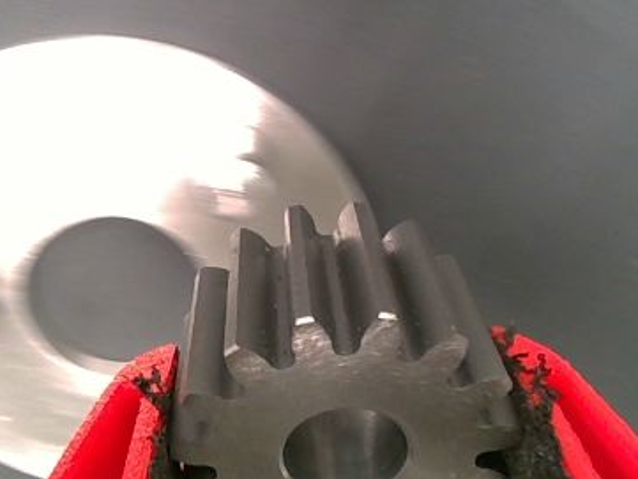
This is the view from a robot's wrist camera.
**Length of the straight line joining the spot at (366,64) and the smaller gear at (345,423)?**
9.7 cm

**Length of the straight line joining the spot at (52,287) and the spot at (568,145)?**
14.2 cm

**Length of the straight line joining the spot at (257,430) and the spot at (354,92)?**
10.3 cm

**Length of the straight line joining the spot at (207,303) and the spot at (403,103)?**
9.5 cm

